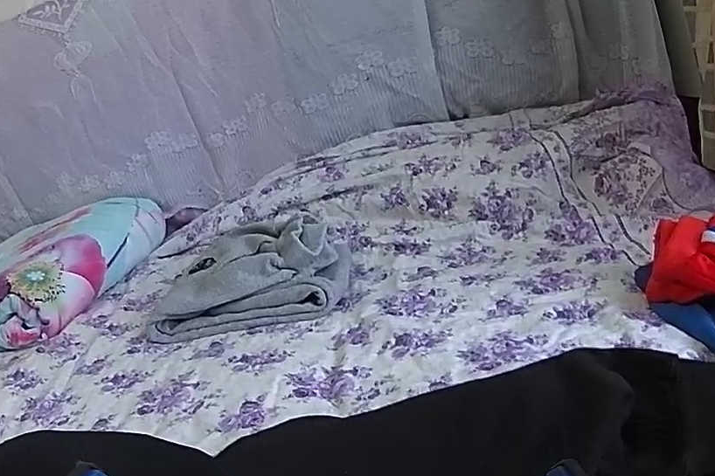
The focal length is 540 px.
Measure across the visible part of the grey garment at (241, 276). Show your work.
True size ≈ 24.6 cm
Edges: (166, 290), (350, 258)
Size in the image = sqrt((350 - 166)^2 + (290 - 258)^2) = 187 px
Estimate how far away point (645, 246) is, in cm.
58.8
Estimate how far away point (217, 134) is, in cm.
97.8
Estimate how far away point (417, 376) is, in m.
0.450
